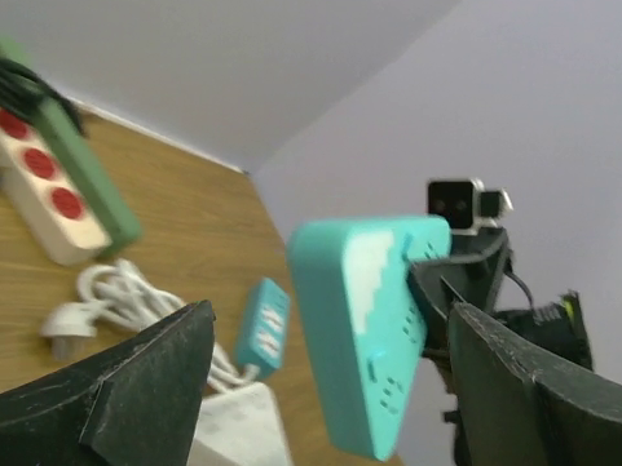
**Question:** How far off is the white plug located at [62, 320] from whoever took this picture, in cm? Leave out the unit.
**Answer:** 39.8

**Question:** What is the Euclidean distance between the point at [278, 164] and the white plug located at [62, 320], in cm? Leave out the unit.
**Answer:** 64.6

**Question:** The point at [4, 29] and the point at [5, 261]: which of them is farther from the lens?
**Answer:** point at [4, 29]

**Question:** Is the point at [129, 79] nearer the camera than the point at [589, 442], or is it the reverse?
**Answer:** point at [589, 442]

**Question:** I'd like the distance from the camera to the point at [278, 164]. (in cm) Leave out the unit.
**Answer:** 99.9

**Question:** how far apart the point at [589, 442] and the point at [129, 79]
(in cm) Leave out the unit.
**Answer:** 72.1

**Question:** How far off is the point at [459, 359] from the point at [5, 261], in cm? Leave out the unit.
**Answer:** 41.1

**Question:** Please tell me the depth of the point at [459, 359] as seen from the camera. (in cm) Leave out the unit.
**Answer:** 13.4

